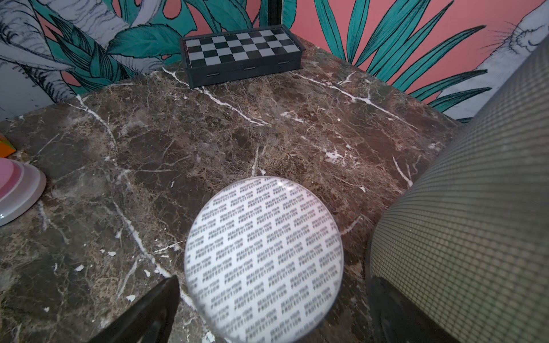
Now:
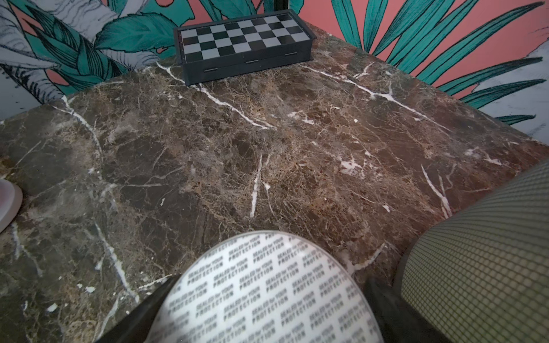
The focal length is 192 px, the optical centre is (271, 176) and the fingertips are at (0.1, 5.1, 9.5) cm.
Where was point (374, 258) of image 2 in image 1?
[352, 227]
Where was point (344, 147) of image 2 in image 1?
[329, 141]
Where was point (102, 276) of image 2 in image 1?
[122, 243]
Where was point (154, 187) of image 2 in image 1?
[164, 172]
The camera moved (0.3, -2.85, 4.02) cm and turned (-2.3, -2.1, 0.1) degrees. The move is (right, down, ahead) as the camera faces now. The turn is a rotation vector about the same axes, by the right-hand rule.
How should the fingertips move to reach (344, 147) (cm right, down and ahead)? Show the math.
Same point in image 1: (329, 141)
Lens distortion: small, but non-square pixels can throw off triangulation
Depth ≈ 27.1 cm
Right of the camera ≈ 10.3 cm
Down from the camera ≈ -3.8 cm
Offset = (right, down, depth) - fingertips = (10.3, -3.8, 27.1) - (0.1, 5.1, 9.5) = (10.2, -8.9, 17.6) cm
Would the fingertips close on that exact spot? no
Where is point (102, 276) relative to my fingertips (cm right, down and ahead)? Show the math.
Same point in image 1: (122, 243)
Lens distortion: small
With the camera's turn undone = (122, 243) rotated by (2.3, 2.1, -0.1) degrees = (135, 233)
Shift in y = 233 - 276 = -43 px
Pixels from centre = 233 - 176 = 57 px
Depth = (focal length · move down - pixels from centre · move ahead) / shift = (192 · (-2.85) - 57 · 4.02) / (-43) = (-547.2 - 229.14) / (-43) = -776.34 / (-43) = 18.1 cm
Right of the camera ≈ -16.0 cm
Down from the camera ≈ 8.8 cm
Offset = (right, down, depth) - fingertips = (-16.0, 8.8, 18.1) - (0.1, 5.1, 9.5) = (-16.1, 3.7, 8.6) cm
Would the fingertips close on that exact spot? no
